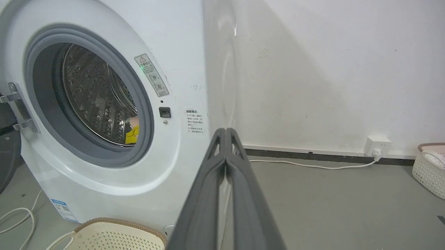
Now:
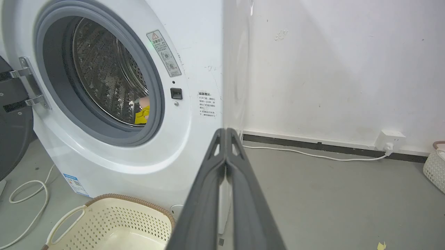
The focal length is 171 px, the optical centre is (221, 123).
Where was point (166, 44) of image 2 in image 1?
[153, 66]
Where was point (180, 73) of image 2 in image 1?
[167, 93]
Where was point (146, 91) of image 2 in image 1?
[136, 110]
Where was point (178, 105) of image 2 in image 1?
[167, 123]
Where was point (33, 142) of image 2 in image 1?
[20, 168]
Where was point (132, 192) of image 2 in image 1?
[123, 215]
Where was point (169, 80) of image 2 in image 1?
[157, 100]
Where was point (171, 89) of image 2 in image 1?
[160, 108]
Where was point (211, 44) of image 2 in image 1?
[195, 65]
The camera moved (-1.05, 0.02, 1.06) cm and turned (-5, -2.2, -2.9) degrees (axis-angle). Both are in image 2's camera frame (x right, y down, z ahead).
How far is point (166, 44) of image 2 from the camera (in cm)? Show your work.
In image 1: (153, 66)
Lens distortion: small
Corrected for the turn = (153, 66) rotated by (5, 2.2, 2.9) degrees = (162, 47)
Disparity in x = 162 - 166 = -4 px, too small to triangulate
Depth by eye ≈ 29.1 cm
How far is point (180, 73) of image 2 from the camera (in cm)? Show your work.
In image 1: (167, 93)
Lens distortion: small
Corrected for the turn = (167, 93) rotated by (5, 2.2, 2.9) degrees = (175, 75)
Disparity in x = 175 - 180 = -5 px, too small to triangulate
Depth by eye ≈ 31.2 cm
